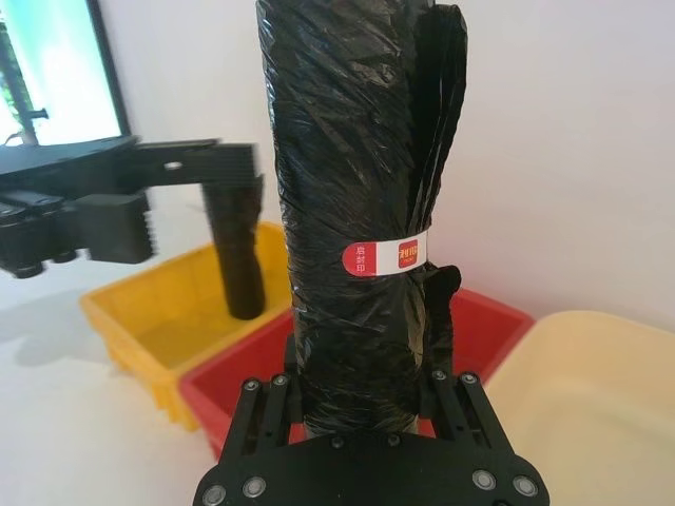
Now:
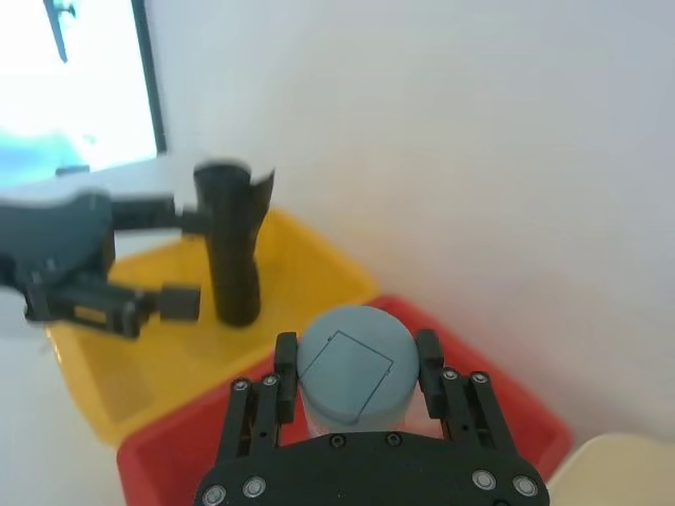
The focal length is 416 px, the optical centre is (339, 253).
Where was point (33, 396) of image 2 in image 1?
[114, 413]
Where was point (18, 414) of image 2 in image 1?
[105, 427]
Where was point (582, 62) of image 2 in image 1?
[491, 96]
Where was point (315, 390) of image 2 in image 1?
moved
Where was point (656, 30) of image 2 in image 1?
[528, 69]
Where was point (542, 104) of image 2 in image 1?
[473, 129]
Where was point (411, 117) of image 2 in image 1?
hidden
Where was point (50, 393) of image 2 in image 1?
[128, 409]
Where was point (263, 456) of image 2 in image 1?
on the gripper
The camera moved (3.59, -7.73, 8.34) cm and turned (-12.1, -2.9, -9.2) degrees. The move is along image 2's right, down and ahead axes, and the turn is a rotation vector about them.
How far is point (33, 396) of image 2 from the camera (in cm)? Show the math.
Match in image 1: (114, 413)
Lens distortion: small
With the camera's turn undone = (114, 413) rotated by (12.1, 2.9, 9.2) degrees = (136, 283)
Shift in y = 283 − 396 = -113 px
Pixels from centre = 283 − 253 = 30 px
Depth = (focal length × move down − pixels from centre × move ahead) / shift = (416 × (-7.73) − 30 × 8.34) / (-113) = (-3215.68 − 250.2) / (-113) = -3465.88 / (-113) = 30.7 cm
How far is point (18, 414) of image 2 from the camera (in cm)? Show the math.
Match in image 1: (105, 427)
Lens distortion: small
With the camera's turn undone = (105, 427) rotated by (12.1, 2.9, 9.2) degrees = (127, 294)
Shift in y = 294 − 414 = -120 px
Pixels from centre = 294 − 253 = 41 px
Depth = (focal length × move down − pixels from centre × move ahead) / shift = (416 × (-7.73) − 41 × 8.34) / (-120) = (-3215.68 − 341.94) / (-120) = -3557.62 / (-120) = 29.6 cm
